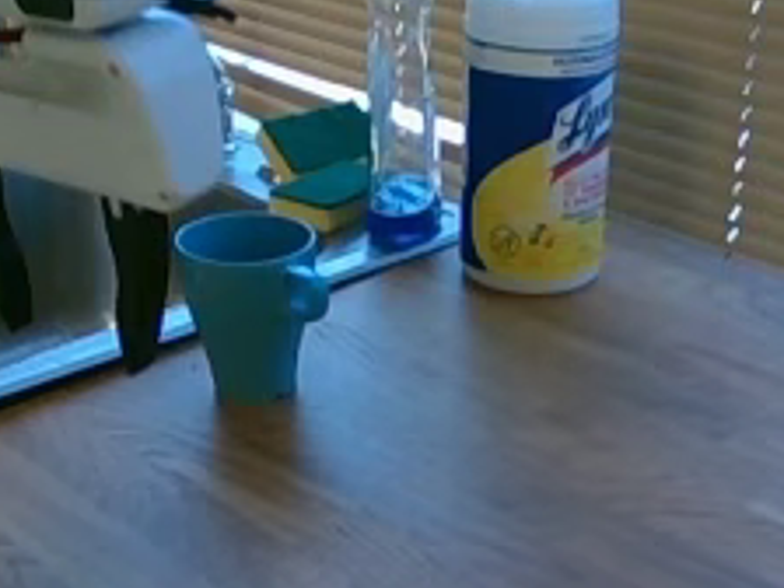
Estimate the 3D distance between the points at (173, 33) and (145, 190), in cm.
6.5
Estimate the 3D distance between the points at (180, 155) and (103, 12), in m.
0.064
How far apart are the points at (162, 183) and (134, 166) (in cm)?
1.7
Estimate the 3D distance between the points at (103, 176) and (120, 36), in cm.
6.8
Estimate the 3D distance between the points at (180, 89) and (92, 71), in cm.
4.0
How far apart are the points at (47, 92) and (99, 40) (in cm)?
5.9
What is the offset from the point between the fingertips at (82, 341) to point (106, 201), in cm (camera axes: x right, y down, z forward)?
3.1, -5.3, -8.0
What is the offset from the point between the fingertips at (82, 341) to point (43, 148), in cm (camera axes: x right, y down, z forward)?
0.4, -7.5, -8.5
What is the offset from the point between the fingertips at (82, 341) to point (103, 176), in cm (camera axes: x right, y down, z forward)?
3.4, -6.0, -9.8
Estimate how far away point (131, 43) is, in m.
0.548
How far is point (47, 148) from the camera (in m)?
0.607
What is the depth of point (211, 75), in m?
0.576
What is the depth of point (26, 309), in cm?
71.0
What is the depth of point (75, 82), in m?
0.581
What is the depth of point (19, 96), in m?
0.601
